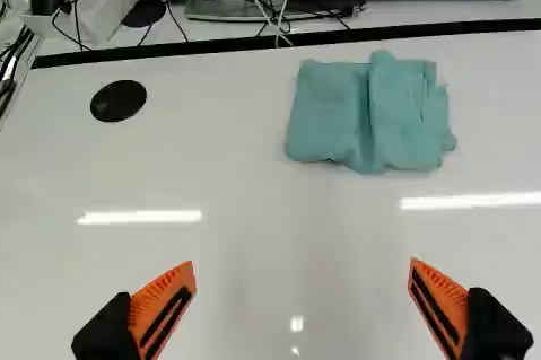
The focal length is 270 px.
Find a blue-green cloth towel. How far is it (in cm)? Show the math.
Location: (372, 117)
Opposite edges: (290, 115), (447, 109)
Apparent size = √((447 − 290)² + (115 − 109)²) = 157 px
Real size ≈ 22.9 cm
Distance = focal length × real size ÷ apparent size = 270 × 22.9 ÷ 157 = 39.4 cm
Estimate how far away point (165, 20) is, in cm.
50.4
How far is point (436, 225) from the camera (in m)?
0.332
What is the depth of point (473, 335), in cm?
11.2
